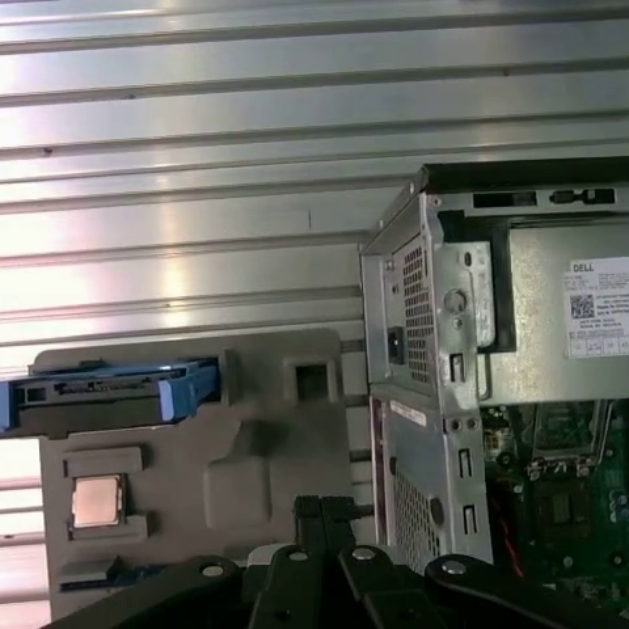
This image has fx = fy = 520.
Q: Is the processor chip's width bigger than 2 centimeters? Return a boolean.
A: True
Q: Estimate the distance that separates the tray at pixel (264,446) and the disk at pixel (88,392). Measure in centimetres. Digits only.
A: 17.2
